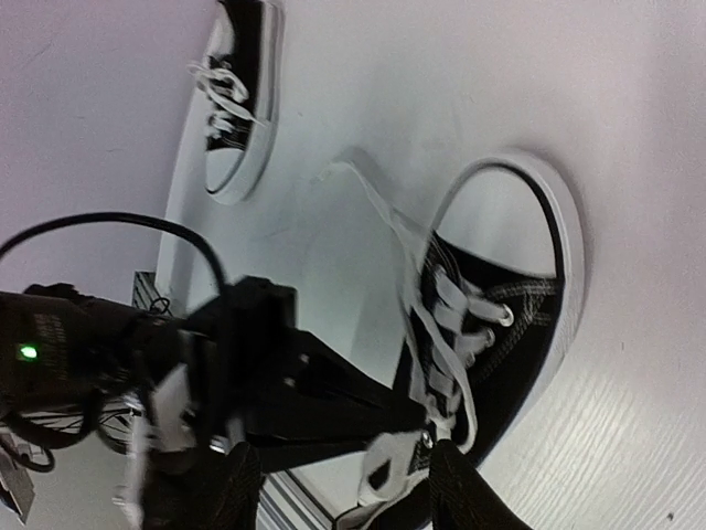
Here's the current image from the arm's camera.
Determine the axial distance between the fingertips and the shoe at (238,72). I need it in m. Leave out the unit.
0.362
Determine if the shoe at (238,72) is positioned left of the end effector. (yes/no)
yes
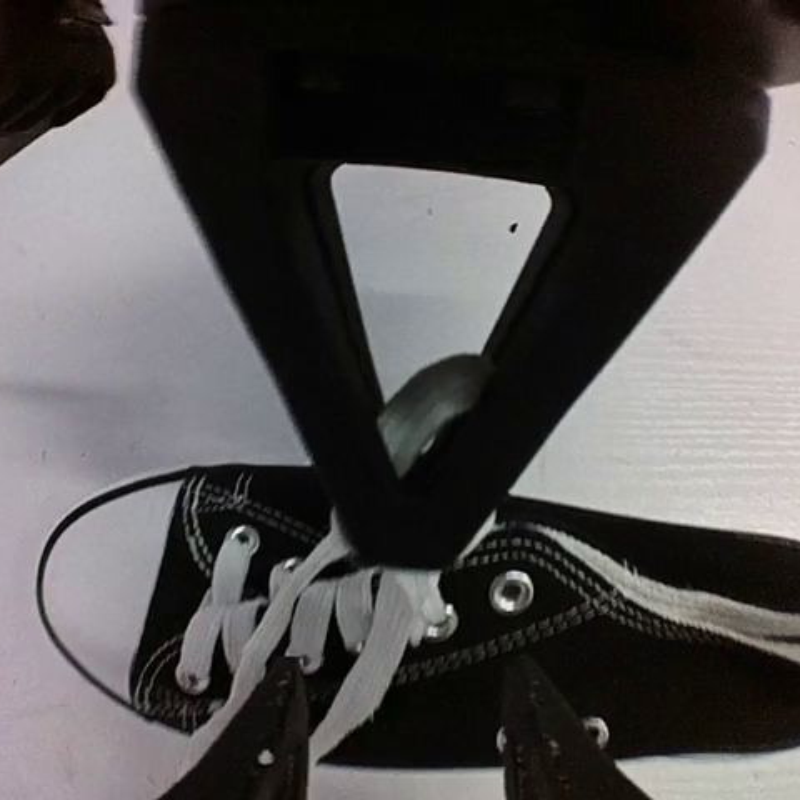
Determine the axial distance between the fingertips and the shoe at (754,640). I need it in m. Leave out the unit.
0.007
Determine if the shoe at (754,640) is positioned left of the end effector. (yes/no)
no
